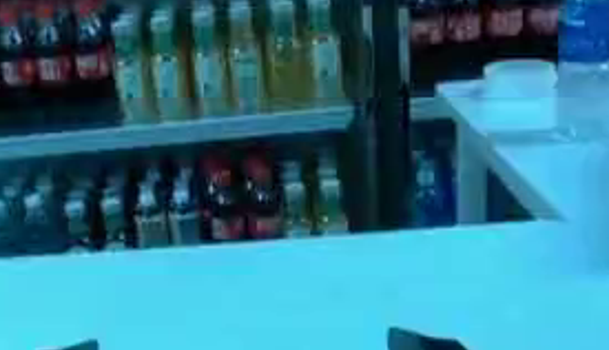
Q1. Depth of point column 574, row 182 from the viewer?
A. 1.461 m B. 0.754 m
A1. B

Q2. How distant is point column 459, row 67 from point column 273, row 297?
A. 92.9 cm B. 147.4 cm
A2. A

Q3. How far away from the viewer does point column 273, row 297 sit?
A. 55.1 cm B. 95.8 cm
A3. A

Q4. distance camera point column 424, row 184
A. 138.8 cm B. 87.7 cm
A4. A

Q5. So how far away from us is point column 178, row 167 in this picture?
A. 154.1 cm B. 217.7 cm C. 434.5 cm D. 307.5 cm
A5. A

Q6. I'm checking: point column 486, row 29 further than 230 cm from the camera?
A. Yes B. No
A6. B

